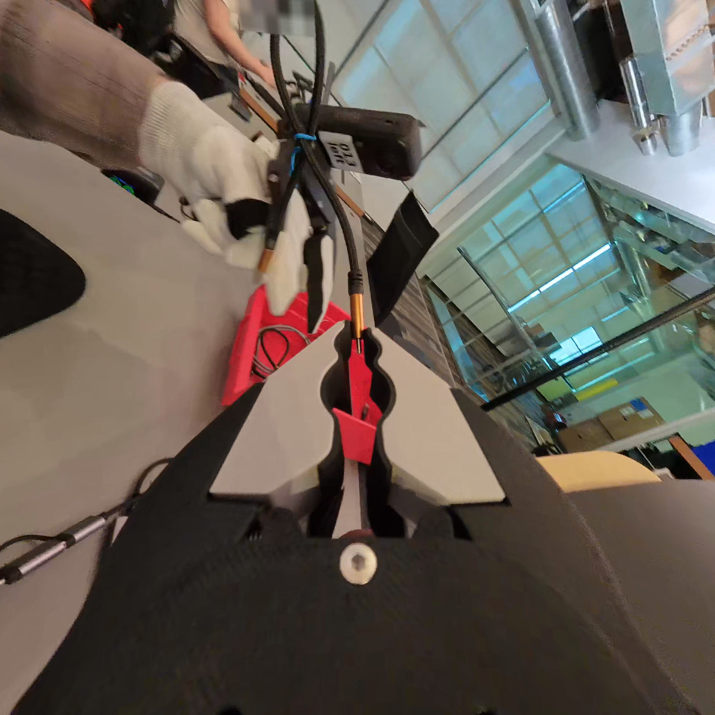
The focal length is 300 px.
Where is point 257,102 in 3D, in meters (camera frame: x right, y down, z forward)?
(-0.442, -1.127, 1.326)

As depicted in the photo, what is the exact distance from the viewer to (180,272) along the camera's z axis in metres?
0.431

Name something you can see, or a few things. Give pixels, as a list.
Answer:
- black braided cable (349, 237)

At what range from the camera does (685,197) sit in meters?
2.586

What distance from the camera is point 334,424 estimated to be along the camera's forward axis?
81 mm

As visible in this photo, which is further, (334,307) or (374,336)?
(334,307)

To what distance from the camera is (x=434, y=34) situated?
11.902 ft

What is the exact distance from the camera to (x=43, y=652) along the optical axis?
18.2 cm

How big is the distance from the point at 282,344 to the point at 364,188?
4911mm

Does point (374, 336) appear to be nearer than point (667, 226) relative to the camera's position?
Yes

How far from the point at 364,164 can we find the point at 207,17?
6.653ft

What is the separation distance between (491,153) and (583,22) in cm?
144.8

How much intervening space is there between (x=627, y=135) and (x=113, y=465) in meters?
5.126

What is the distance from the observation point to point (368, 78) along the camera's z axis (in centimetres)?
386.7

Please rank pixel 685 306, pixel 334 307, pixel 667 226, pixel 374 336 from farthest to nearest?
pixel 667 226 → pixel 685 306 → pixel 334 307 → pixel 374 336

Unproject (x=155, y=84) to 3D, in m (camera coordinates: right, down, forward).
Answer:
(-0.161, -0.217, 0.238)

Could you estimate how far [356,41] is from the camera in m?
3.632

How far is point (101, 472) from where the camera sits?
248 millimetres
